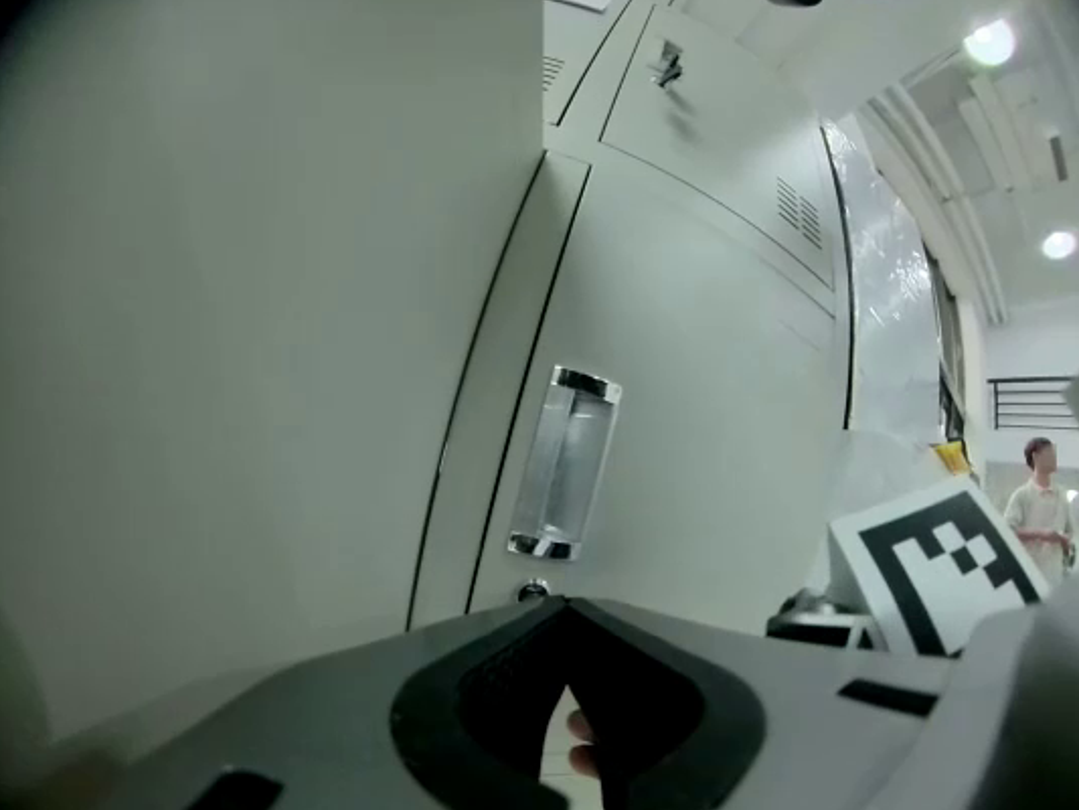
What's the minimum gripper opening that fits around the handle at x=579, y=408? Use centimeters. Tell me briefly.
The physical width of the handle at x=579, y=408 comes out to 4.3 cm.

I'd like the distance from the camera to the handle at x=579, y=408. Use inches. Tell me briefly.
The handle at x=579, y=408 has a depth from the camera of 6.7 in.

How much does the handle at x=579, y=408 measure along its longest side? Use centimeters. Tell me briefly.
The maximum extent of the handle at x=579, y=408 is roughly 10.6 cm.

